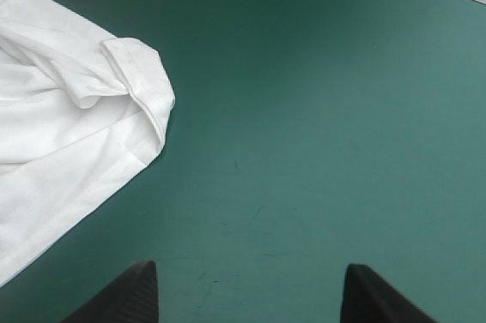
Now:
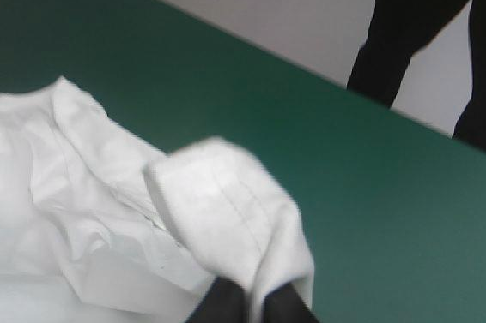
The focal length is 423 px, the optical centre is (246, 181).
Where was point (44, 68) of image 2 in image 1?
out of view
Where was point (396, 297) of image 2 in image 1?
[276, 84]
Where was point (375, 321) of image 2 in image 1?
[261, 105]
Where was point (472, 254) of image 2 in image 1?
[335, 43]
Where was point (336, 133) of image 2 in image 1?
out of view
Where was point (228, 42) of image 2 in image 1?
out of view
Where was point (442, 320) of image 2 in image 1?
[316, 96]
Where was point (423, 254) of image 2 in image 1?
[295, 47]
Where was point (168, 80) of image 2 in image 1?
out of view
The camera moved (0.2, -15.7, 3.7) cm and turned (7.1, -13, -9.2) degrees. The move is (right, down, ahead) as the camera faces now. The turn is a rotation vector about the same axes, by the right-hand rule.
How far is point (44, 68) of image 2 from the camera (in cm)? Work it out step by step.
Match in image 1: out of view, so can't triangulate
Estimated depth ≈ 58.5 cm
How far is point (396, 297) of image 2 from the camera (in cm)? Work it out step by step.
Match in image 1: (276, 84)
Lens distortion: small
Corrected for the turn = (276, 84) rotated by (-7.1, 13, 9.2) degrees = (385, 149)
Shift in y = 149 − 297 = -148 px
Pixels from centre = 149 − 181 = -32 px
Depth = (focal length × move down − pixels from centre × move ahead) / shift = (423 × (-15.7) − (-32) × 3.7) / (-148) = (-6641.1 − (-118.4)) / (-148) = -6522.7 / (-148) = 44.1 cm
